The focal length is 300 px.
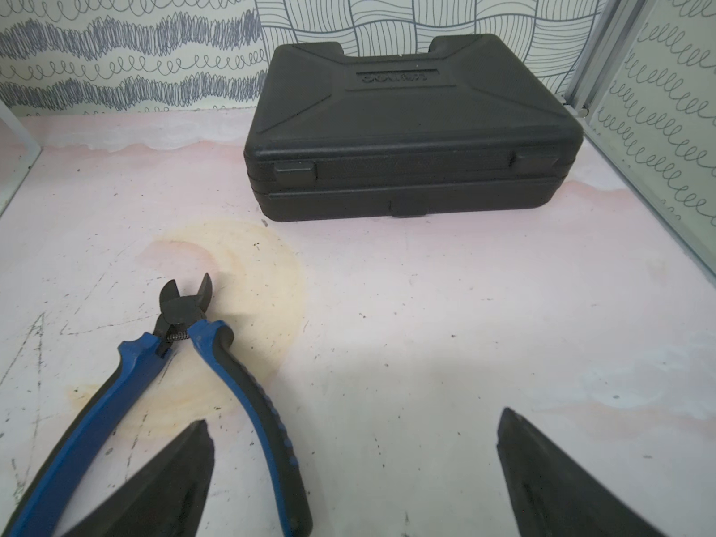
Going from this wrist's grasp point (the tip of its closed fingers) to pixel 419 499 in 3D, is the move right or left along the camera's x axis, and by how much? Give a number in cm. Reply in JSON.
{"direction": "right", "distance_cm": 2.9}

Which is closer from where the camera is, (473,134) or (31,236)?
(473,134)

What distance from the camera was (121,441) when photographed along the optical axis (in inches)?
5.91

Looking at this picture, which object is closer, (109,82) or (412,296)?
(412,296)

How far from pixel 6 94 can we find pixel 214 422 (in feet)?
1.66

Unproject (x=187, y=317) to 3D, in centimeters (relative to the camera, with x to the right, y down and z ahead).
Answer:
(-9.8, 2.6, 17.2)

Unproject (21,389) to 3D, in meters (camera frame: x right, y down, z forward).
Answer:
(-0.190, 0.064, 0.167)

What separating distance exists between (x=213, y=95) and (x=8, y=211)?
0.770 ft

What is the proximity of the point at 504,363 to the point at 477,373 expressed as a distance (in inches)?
0.69

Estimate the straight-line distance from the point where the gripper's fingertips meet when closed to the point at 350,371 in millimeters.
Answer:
75

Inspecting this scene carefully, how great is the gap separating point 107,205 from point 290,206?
0.17 meters

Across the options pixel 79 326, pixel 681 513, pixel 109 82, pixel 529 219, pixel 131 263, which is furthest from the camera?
pixel 109 82

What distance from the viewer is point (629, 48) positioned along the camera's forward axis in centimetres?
34.2

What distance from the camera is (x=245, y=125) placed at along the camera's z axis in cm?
33.4

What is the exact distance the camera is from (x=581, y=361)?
6.87 inches

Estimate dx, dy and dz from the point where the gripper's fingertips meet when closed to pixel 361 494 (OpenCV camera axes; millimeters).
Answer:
(3, 47, 42)

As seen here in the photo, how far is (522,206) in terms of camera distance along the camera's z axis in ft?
0.79

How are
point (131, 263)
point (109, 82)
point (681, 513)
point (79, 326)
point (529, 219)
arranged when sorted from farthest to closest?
point (109, 82), point (529, 219), point (131, 263), point (79, 326), point (681, 513)

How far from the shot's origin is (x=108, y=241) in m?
0.23

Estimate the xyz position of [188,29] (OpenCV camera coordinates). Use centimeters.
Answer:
(-19.0, -24.8, 32.6)

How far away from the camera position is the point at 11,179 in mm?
283

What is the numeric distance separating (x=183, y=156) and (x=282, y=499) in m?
0.30

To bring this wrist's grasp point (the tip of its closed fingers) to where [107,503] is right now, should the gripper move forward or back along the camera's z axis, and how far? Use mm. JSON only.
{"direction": "back", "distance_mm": 32}

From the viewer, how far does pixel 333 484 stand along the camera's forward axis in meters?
0.14

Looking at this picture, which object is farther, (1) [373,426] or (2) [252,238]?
(2) [252,238]

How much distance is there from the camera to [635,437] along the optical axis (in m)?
0.15

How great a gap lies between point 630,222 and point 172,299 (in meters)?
0.34
